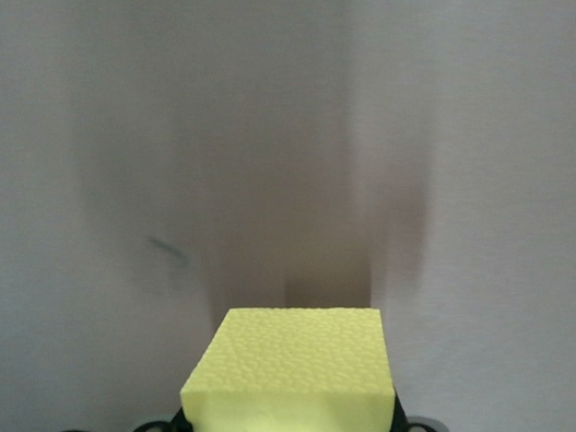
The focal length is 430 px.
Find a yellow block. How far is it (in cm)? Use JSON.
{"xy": [289, 394], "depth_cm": 11.7}
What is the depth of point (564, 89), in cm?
15.8
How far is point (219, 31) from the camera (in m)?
0.162
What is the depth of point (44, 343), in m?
0.200
